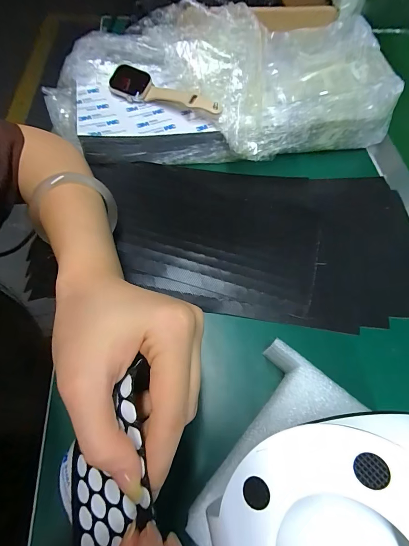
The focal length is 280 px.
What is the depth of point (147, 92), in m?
0.297
